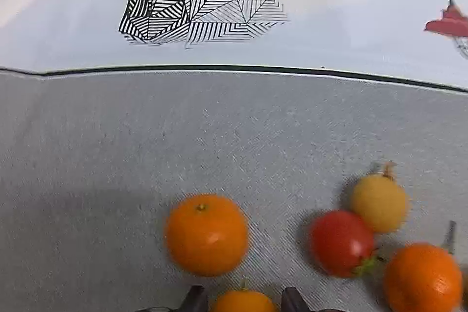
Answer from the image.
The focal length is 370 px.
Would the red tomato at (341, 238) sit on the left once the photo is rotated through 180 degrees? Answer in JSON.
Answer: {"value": "yes"}
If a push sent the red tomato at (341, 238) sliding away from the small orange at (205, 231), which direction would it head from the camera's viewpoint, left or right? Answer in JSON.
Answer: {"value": "right"}
